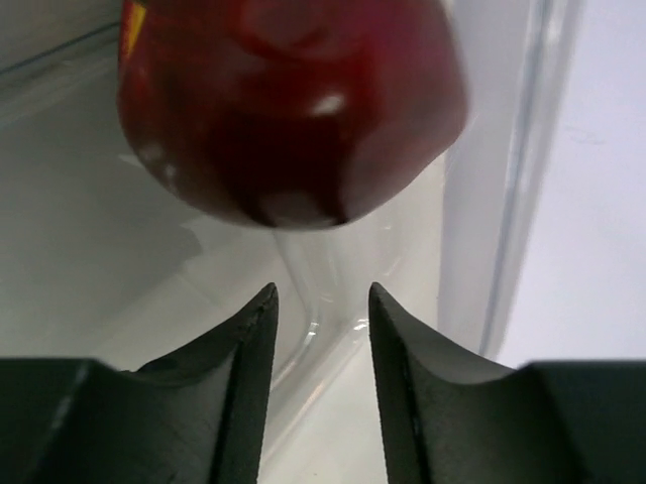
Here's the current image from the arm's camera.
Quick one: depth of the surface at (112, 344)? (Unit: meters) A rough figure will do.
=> Approximately 0.13 m.
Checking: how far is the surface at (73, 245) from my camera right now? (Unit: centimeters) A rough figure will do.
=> Somewhere near 11 cm.
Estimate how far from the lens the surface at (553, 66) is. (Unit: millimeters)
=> Close to 216 mm.
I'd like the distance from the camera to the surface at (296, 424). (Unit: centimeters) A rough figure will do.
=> Roughly 26 cm from the viewpoint.
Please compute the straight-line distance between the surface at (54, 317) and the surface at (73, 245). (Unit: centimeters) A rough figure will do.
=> Around 2 cm.
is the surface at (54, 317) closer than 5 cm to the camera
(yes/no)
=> No
